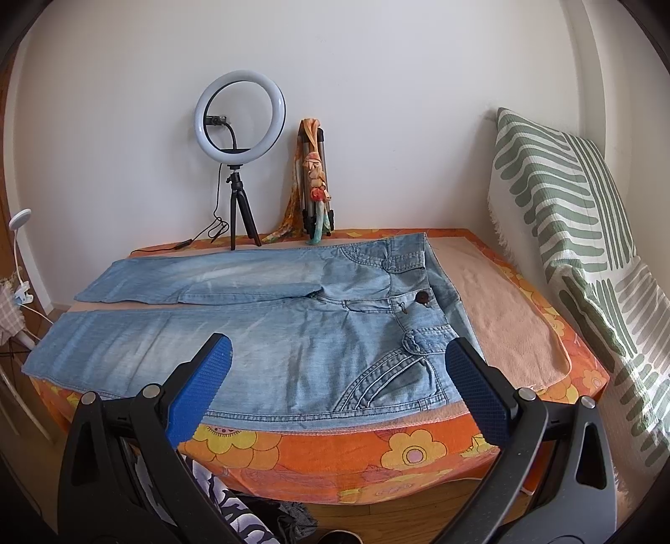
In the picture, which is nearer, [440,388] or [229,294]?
[440,388]

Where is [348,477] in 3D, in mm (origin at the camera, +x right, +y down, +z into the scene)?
(12, 221, 201)

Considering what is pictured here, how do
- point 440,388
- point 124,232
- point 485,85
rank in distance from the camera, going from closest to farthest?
1. point 440,388
2. point 485,85
3. point 124,232

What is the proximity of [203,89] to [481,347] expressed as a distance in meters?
0.912

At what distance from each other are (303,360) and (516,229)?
2.047 feet

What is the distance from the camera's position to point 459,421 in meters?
0.239

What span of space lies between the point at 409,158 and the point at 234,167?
0.488 metres

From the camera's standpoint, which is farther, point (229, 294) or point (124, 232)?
point (124, 232)

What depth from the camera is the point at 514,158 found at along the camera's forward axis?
55.3 centimetres

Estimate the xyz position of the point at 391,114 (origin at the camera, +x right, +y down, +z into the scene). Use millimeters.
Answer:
(153, -423, 623)

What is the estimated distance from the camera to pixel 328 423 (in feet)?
0.813

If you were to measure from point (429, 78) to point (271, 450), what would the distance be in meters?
0.883

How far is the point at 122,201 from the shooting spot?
2.245ft

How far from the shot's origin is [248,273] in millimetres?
558

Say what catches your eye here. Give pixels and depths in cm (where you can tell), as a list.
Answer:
- peach towel (510, 318): 38.9 cm
- tripod (236, 187): 62.1 cm
- green striped cushion (586, 234)
- scarf (313, 180): 60.9 cm
- brown button (421, 297): 42.9 cm

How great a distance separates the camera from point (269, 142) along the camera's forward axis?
0.562 metres

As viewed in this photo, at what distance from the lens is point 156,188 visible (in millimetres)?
684

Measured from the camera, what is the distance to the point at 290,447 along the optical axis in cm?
22.6
